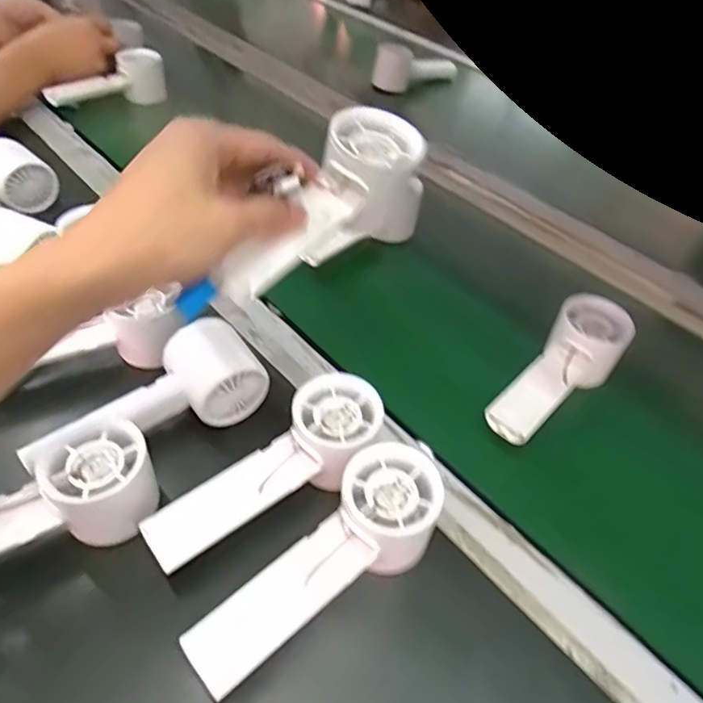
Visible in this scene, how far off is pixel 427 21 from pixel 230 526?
1.576 meters

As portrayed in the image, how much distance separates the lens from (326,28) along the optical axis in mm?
1470

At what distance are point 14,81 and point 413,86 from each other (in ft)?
1.867

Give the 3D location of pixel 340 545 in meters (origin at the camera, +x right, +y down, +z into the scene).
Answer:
(-0.006, 0.111, 0.317)

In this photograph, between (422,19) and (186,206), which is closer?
(186,206)

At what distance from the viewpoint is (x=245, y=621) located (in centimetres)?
28.7

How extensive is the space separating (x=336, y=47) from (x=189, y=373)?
56.43 inches

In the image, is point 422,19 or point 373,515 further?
point 422,19

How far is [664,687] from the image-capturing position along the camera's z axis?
0.302 metres

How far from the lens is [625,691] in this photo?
29.8 cm

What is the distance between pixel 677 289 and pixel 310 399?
44.9cm

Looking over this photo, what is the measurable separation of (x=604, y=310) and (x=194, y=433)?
0.343 m

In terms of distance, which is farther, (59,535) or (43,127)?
(43,127)

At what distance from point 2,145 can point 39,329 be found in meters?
0.418

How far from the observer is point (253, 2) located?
5.182 feet

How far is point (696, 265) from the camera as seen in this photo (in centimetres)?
142.2

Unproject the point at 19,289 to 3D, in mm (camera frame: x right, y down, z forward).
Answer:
(-135, -25, 227)

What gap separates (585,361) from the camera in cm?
43.9

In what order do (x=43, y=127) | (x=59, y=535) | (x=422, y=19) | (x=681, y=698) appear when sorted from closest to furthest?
1. (x=681, y=698)
2. (x=59, y=535)
3. (x=43, y=127)
4. (x=422, y=19)

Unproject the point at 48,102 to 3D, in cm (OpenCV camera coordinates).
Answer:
(-38.9, -31.9, 71.6)

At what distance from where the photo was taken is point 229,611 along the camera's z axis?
288mm

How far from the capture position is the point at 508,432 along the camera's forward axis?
0.401m

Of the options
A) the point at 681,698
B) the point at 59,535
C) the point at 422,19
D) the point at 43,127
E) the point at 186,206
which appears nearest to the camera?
the point at 186,206
